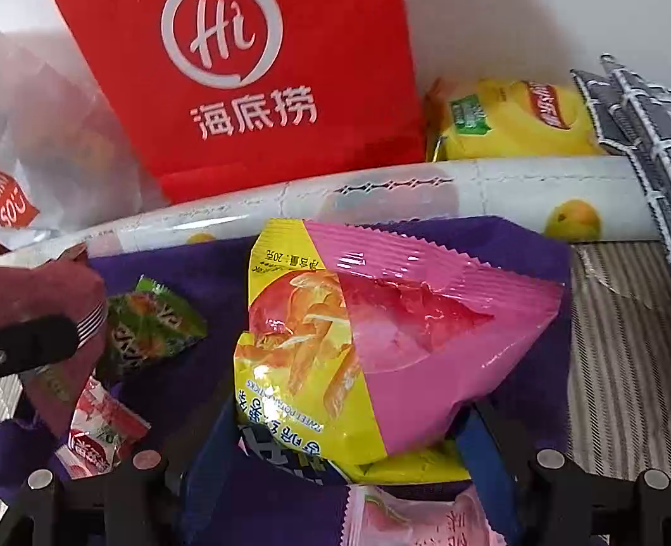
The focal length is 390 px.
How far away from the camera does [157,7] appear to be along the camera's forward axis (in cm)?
18.5

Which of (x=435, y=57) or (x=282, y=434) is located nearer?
(x=282, y=434)

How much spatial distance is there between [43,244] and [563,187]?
0.444 meters

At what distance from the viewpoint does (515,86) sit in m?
0.276

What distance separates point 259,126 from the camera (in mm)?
255

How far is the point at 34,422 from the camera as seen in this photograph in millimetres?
200

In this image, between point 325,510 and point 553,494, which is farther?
point 325,510

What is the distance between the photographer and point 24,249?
0.321m

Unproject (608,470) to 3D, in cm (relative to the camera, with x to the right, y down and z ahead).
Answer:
(13.5, 9.7, 14.0)

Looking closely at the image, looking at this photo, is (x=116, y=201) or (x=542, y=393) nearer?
(x=542, y=393)

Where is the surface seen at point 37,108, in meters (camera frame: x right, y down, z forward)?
(-0.256, -0.142, 0.240)

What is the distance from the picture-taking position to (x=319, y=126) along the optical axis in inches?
9.70

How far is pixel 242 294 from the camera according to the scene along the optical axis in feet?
0.840

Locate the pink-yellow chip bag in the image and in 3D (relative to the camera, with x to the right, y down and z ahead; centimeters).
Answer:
[373, 343], at (0.9, 1.7, 9.3)

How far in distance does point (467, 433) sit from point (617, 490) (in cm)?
4.2

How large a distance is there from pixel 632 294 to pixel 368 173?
18.9cm

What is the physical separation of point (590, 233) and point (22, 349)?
11.79 inches

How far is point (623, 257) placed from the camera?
0.698 feet
